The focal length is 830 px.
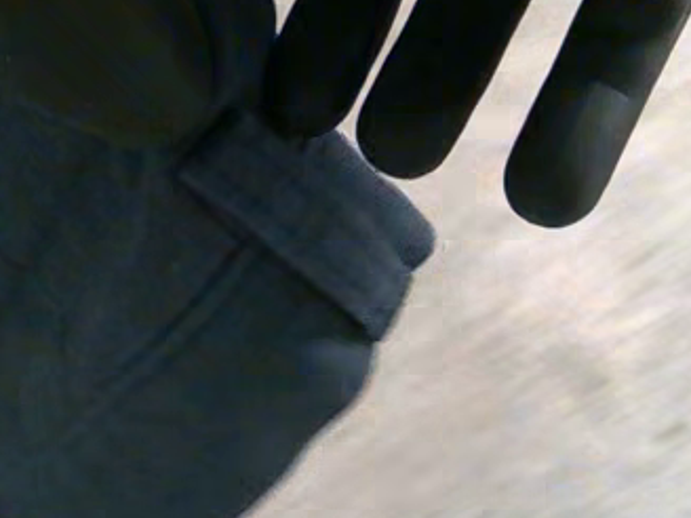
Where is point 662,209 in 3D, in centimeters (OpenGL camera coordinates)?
(23.1, 3.7, -61.7)

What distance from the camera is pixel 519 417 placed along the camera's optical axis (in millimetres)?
569

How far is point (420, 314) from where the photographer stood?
57.0cm

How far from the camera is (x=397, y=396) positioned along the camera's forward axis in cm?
55.6

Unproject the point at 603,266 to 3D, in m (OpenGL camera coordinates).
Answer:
(0.182, -0.004, -0.601)

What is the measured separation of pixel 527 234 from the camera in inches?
23.40

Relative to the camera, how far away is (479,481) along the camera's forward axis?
0.556 meters

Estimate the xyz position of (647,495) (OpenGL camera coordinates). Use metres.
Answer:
(0.200, -0.157, -0.574)

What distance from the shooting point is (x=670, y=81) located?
2.103ft

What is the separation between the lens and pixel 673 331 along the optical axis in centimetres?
60.0

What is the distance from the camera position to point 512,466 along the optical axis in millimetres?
562

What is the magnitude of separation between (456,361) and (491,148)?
0.155m

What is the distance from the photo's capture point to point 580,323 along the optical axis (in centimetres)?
58.9
